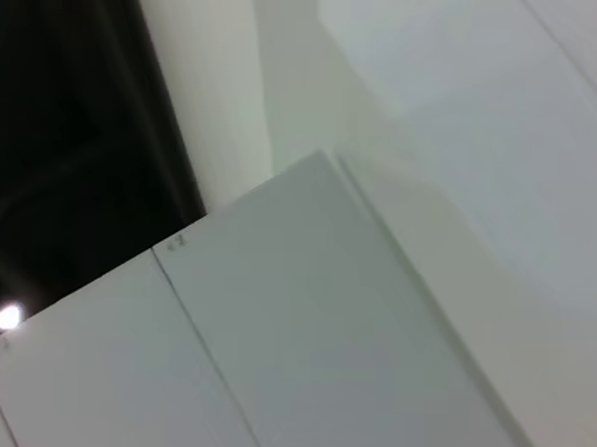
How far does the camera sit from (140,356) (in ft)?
4.736

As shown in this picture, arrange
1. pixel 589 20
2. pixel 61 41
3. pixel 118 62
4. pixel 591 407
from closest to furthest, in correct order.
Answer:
pixel 589 20 → pixel 591 407 → pixel 118 62 → pixel 61 41

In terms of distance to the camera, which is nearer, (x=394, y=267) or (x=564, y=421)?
(x=564, y=421)

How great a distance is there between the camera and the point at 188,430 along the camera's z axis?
1408 millimetres

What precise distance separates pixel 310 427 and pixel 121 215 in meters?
2.364

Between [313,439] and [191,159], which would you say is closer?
[313,439]

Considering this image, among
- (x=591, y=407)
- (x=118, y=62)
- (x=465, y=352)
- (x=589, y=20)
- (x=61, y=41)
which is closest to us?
(x=589, y=20)

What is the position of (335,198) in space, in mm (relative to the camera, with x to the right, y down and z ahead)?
(60, -41, 1430)

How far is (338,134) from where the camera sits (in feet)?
4.101

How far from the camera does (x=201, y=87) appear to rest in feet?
6.357

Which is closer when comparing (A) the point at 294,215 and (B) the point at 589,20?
(B) the point at 589,20

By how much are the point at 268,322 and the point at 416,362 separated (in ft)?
0.807

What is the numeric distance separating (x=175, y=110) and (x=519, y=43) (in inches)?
72.31

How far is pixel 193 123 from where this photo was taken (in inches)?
87.88

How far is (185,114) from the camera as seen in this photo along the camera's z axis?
7.573 feet

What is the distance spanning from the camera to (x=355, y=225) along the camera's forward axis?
1420 mm

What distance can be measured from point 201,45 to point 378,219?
23.95 inches

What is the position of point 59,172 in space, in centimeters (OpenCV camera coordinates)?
(-94.1, -20.1, 346.1)

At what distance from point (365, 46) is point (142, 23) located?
4.890 ft

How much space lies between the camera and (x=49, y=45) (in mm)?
2953

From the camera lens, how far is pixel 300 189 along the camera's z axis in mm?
1437

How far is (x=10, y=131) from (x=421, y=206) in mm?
2512

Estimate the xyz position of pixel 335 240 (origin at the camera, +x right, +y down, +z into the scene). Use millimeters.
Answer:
(60, 27, 1420)
